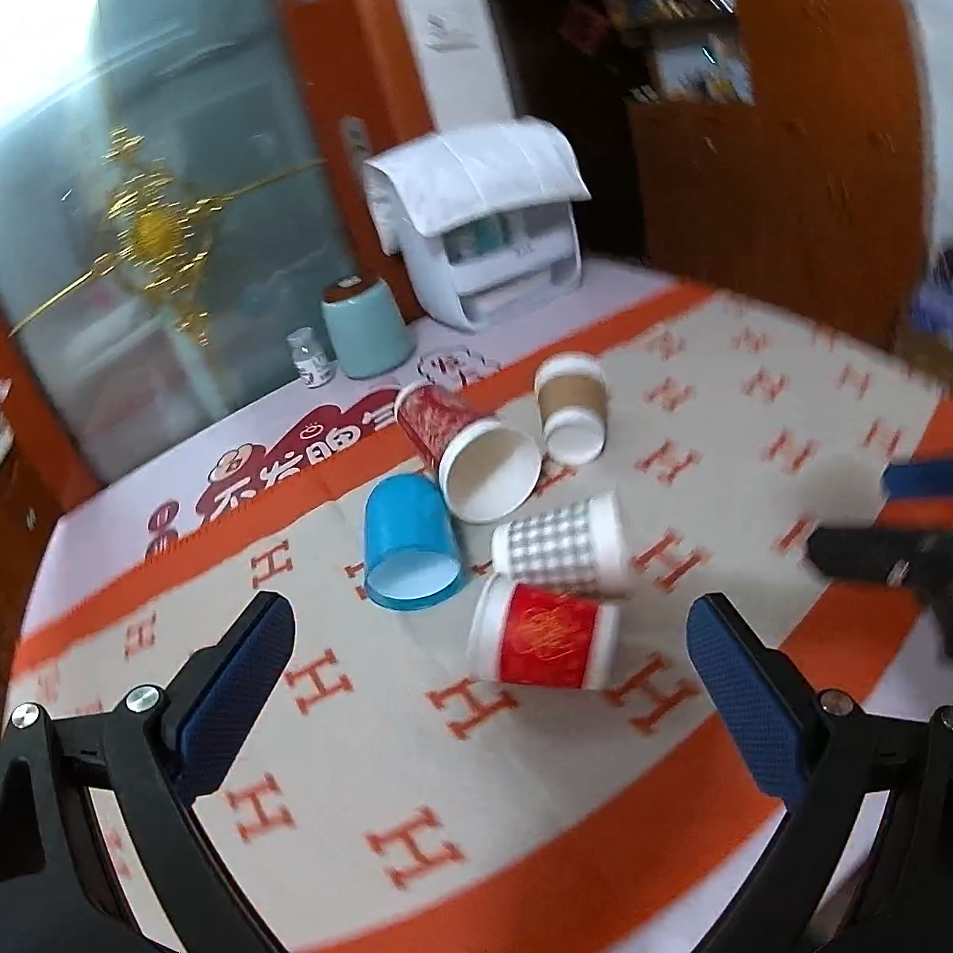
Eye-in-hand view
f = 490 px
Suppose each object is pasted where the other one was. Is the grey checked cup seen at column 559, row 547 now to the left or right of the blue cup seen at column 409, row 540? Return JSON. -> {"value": "left"}
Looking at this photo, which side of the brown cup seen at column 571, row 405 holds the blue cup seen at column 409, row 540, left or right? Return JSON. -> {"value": "left"}
